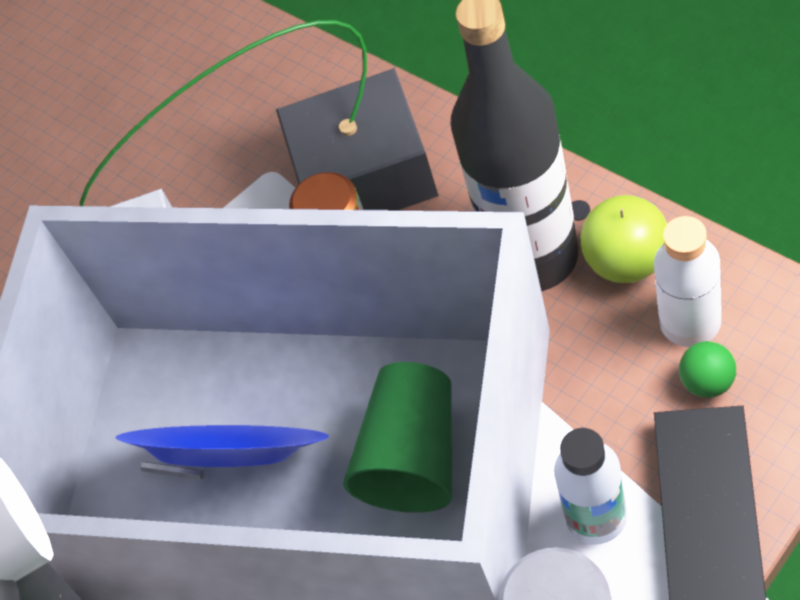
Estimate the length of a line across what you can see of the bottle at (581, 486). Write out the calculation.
Physical span ~ 4.4 cm
Edge pixels: (558, 491), (621, 480)
Apparent span = sqrt((621 - 558)**2 + (491 - 480)**2) = 64 px
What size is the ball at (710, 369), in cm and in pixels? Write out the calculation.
Physical span ~ 4.2 cm
Edge pixels: (679, 369), (736, 369)
Apparent span = 736 - 679 = 57 px
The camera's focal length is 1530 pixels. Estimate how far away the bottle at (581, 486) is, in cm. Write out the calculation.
Distance from the camera = focal length * physical span / apparent span = 1530 * 4.4 / 64 = 105.2 cm
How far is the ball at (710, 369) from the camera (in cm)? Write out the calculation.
Distance from the camera = focal length * physical span / apparent span = 1530 * 4.2 / 57 = 112.7 cm
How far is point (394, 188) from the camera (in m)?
1.275
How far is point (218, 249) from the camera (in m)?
1.154
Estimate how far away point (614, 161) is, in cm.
233.8
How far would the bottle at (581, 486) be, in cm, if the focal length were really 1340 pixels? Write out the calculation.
Distance from the camera = focal length * physical span / apparent span = 1340 * 4.4 / 64 = 92.1 cm
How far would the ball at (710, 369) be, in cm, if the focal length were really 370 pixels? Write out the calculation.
Distance from the camera = focal length * physical span / apparent span = 370 * 4.2 / 57 = 27.3 cm
